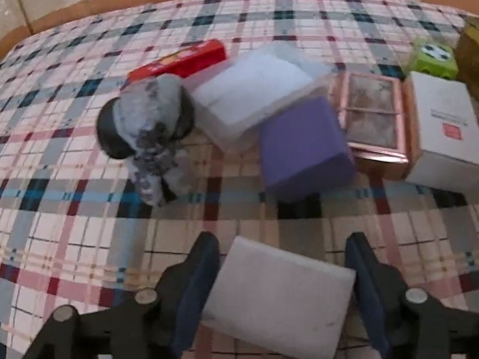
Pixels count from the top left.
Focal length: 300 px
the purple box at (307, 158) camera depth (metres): 0.126
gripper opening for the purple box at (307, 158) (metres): 0.039
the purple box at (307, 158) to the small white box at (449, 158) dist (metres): 0.071
